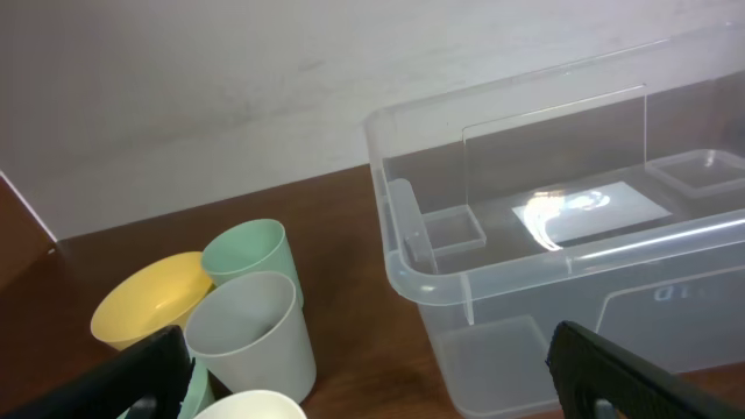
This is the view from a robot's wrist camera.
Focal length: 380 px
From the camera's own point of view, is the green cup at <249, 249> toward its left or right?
left
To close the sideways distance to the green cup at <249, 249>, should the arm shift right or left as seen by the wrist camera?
left
